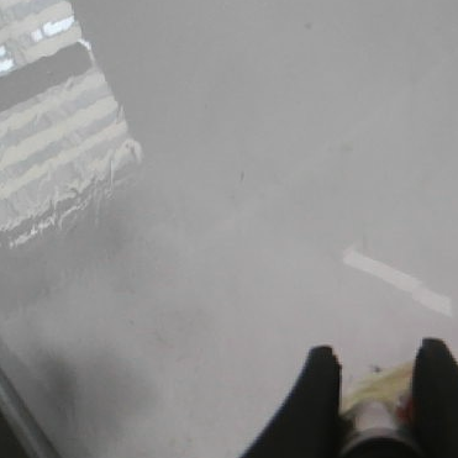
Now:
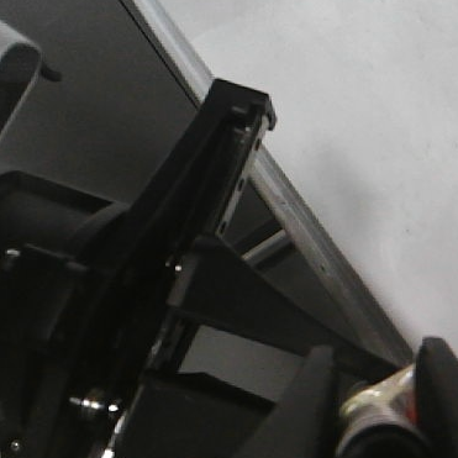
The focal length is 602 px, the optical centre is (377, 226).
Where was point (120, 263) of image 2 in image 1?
out of view
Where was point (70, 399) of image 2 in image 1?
out of view
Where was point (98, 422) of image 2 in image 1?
out of view
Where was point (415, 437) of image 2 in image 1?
on the gripper
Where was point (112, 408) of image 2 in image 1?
out of view
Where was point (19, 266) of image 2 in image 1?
out of view
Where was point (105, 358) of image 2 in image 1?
out of view
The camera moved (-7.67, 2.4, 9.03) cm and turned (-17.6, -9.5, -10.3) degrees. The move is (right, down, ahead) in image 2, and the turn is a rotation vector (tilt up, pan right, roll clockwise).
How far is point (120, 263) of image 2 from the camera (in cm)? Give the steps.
In image 1: out of view, so can't triangulate
Depth ≈ 14.8 cm
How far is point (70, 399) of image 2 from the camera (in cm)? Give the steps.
In image 1: out of view, so can't triangulate
Depth ≈ 14.5 cm
